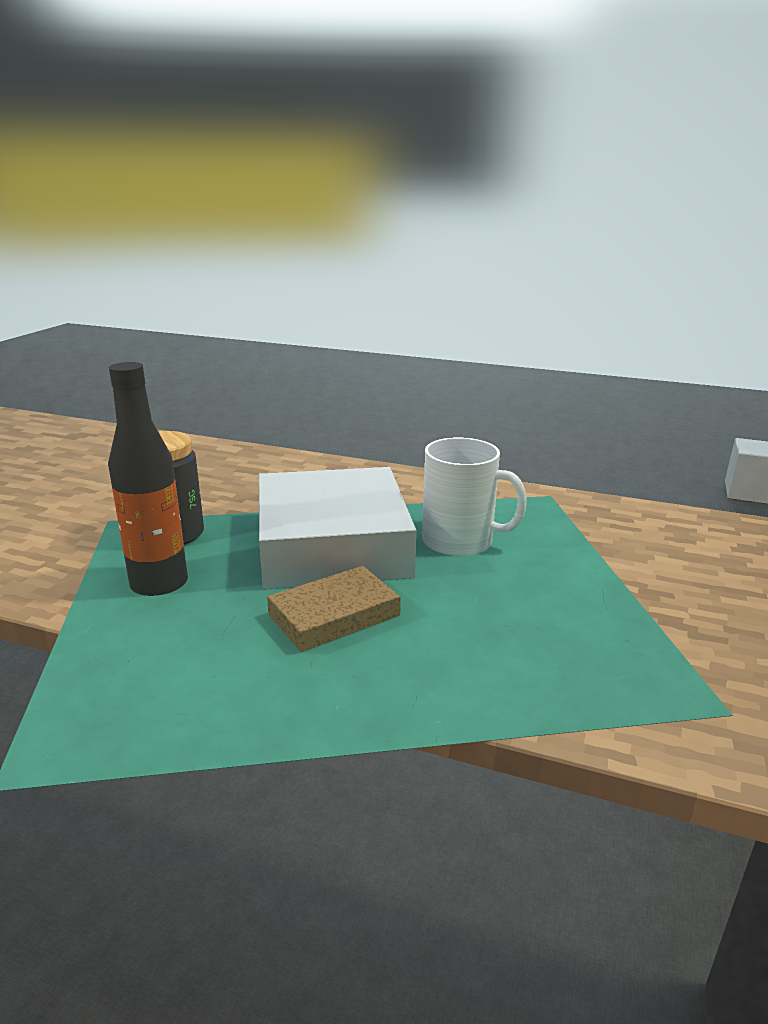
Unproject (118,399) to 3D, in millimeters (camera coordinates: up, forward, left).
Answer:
(104, 660, 244)

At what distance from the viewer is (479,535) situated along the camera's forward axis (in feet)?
2.656

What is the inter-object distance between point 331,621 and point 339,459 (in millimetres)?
448

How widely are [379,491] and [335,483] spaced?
0.185 feet

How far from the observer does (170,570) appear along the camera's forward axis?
28.83 inches

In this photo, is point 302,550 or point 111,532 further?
point 111,532

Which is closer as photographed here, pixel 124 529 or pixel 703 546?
pixel 124 529

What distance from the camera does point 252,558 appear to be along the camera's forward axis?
2.642 ft

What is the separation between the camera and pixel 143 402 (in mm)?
668

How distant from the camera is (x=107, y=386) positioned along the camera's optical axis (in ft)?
15.131

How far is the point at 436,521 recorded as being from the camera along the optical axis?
0.807 m

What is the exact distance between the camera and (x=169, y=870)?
1.507m

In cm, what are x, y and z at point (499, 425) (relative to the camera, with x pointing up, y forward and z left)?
(48.4, 401.0, -64.6)

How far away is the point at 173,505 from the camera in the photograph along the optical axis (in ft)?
2.342

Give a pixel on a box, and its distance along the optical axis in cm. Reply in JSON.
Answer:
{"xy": [333, 526], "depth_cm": 74.9}

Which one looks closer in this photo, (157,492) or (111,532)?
(157,492)

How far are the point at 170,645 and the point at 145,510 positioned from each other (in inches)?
5.23

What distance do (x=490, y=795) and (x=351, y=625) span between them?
3.918 ft
